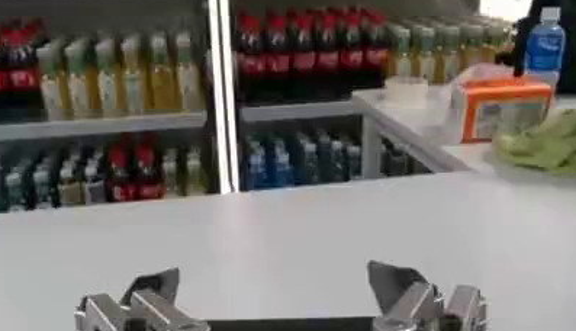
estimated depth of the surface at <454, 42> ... 1.429 m
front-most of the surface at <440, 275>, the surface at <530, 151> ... the surface at <440, 275>
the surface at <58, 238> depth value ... 0.512 m
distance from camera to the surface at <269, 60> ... 1.342 m
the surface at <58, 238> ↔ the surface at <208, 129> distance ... 0.850 m
